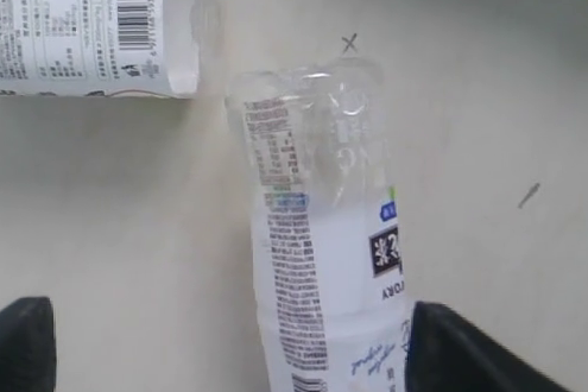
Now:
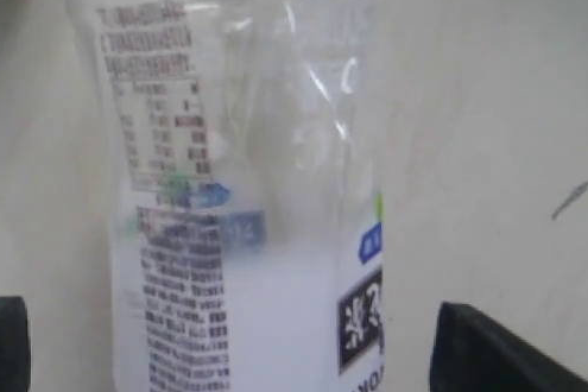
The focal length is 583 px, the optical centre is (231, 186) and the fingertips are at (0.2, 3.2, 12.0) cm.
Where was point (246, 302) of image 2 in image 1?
[321, 235]
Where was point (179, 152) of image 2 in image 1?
[284, 164]
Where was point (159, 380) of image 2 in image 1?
[280, 283]
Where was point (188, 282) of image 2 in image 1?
[291, 227]
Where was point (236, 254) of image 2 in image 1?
[314, 212]
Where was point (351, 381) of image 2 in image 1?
[381, 283]
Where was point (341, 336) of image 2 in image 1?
[373, 257]
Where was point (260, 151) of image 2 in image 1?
[322, 162]
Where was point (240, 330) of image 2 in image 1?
[319, 250]
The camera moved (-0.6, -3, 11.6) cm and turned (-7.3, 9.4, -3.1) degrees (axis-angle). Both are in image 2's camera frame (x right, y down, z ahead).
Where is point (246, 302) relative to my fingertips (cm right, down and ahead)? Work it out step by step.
Same point in image 1: (321, 235)
Lens distortion: small
Without the rotation = (321, 235) rotated by (7.3, -9.4, 3.1) degrees = (224, 162)
Disparity in y = 162 - 302 = -140 px
Pixels from centre = 162 - 186 = -24 px
Depth = (focal length * move down - pixels from centre * move ahead) / disparity = (583 * (-3) - (-24) * 11.6) / (-140) = (-1749 - (-278.4)) / (-140) = -1470.6 / (-140) = 10.5 cm
Right of the camera = (x - centre x) * depth / focal length = (246 - 231) * 10.5 / 583 = 0.3 cm
Down from the camera = (y - centre y) * depth / focal length = (302 - 186) * 10.5 / 583 = 2.1 cm
Offset = (right, down, depth) - fingertips = (0.3, 2.1, 10.5) - (0.2, 3.2, 12.0) = (0.1, -1.1, -1.5) cm
Is that point where the fingertips would close? maybe
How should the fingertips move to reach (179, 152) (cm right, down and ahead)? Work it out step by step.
Same point in image 1: (284, 164)
Lens distortion: small
Without the rotation = (284, 164) rotated by (7.3, -9.4, 3.1) degrees = (191, 89)
Disparity in y = 89 - 152 = -63 px
Pixels from centre = 89 - 186 = -97 px
Depth = (focal length * move down - pixels from centre * move ahead) / disparity = (583 * (-3) - (-97) * 11.6) / (-63) = (-1749 - (-1125.2)) / (-63) = -623.8 / (-63) = 9.9 cm
Right of the camera = (x - centre x) * depth / focal length = (179 - 231) * 9.9 / 583 = -0.9 cm
Down from the camera = (y - centre y) * depth / focal length = (152 - 186) * 9.9 / 583 = -0.6 cm
Offset = (right, down, depth) - fingertips = (-0.9, -0.6, 9.9) - (0.2, 3.2, 12.0) = (-1.1, -3.8, -2.1) cm
Is that point where the fingertips would close? no
